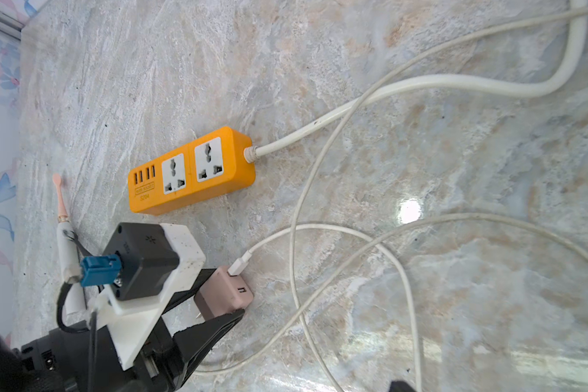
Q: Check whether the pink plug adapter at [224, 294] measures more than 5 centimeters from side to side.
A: no
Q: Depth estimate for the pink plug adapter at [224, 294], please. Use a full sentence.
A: The pink plug adapter at [224, 294] lies at roughly 27 centimeters from the camera.
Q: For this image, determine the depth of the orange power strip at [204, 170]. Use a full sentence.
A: The distance from the camera to the orange power strip at [204, 170] is 28 centimeters.
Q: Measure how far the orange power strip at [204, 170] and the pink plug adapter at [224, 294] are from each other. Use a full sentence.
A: Between the orange power strip at [204, 170] and the pink plug adapter at [224, 294], the distance is 11 centimeters.
